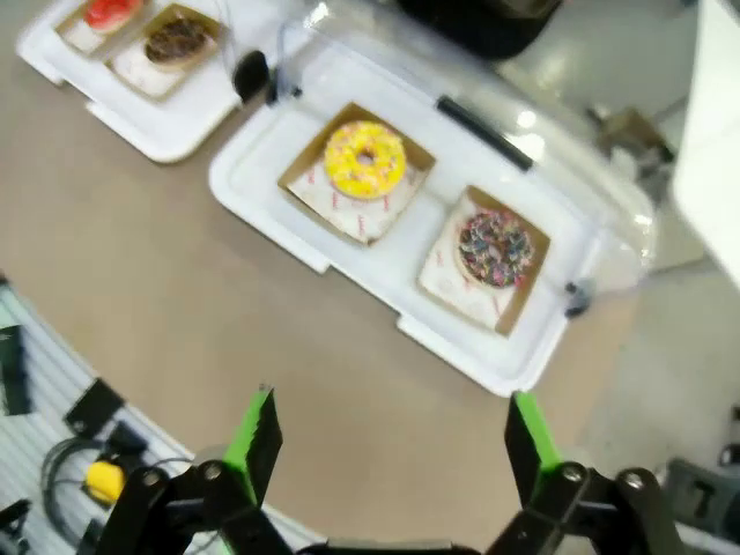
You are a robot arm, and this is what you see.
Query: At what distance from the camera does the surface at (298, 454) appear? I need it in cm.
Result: ~44.2 cm
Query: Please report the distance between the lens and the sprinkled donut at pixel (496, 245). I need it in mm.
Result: ~466 mm
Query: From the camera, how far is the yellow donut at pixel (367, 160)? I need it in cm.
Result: ~47.3 cm
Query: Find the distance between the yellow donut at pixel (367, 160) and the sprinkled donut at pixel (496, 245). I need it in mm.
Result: ~179 mm
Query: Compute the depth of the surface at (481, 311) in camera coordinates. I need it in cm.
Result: ~48.6 cm
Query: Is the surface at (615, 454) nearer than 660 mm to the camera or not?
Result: no
